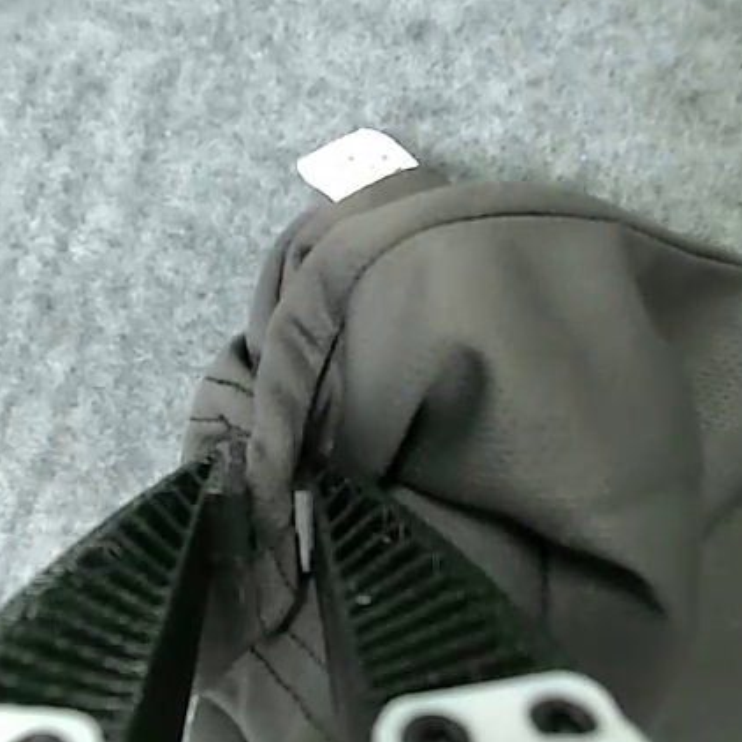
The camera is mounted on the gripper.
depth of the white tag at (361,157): 5 inches
